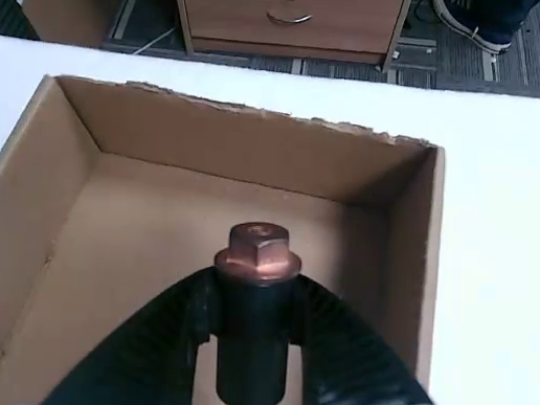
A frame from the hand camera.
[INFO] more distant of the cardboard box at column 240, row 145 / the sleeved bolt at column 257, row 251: the cardboard box
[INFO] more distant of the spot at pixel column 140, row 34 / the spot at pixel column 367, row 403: the spot at pixel column 140, row 34
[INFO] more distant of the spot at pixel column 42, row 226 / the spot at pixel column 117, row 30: the spot at pixel column 117, row 30
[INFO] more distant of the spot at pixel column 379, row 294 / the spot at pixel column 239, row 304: the spot at pixel column 379, row 294
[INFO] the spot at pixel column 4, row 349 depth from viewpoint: 7 inches
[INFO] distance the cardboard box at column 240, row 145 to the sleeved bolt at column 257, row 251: 4 inches
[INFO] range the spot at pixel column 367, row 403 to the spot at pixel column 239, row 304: 2 inches
